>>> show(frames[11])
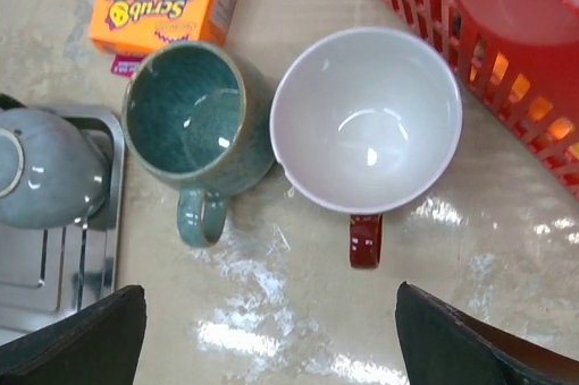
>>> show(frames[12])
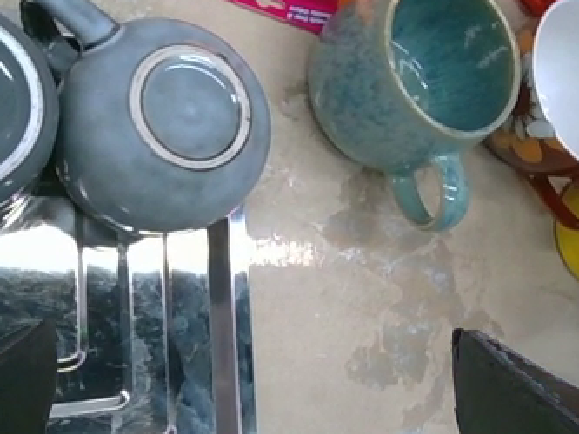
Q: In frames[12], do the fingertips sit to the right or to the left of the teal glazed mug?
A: left
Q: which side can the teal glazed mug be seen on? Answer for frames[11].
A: left
